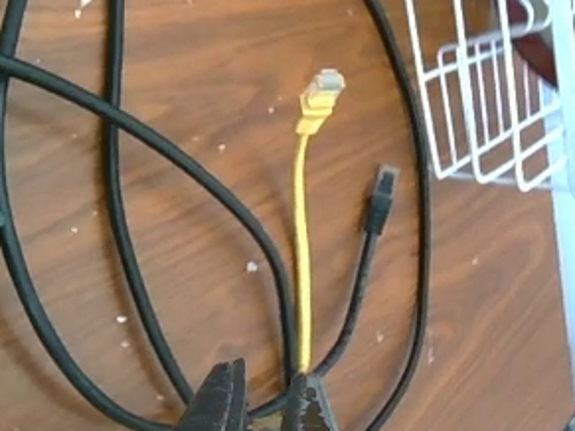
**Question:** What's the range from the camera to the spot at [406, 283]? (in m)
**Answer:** approximately 0.495 m

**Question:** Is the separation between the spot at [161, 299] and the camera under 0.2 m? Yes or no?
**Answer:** no

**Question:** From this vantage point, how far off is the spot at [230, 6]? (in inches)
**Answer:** approximately 15.0 in

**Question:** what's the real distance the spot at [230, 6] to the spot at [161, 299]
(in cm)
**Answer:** approximately 14.6 cm

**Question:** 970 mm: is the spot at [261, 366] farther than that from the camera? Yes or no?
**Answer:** no

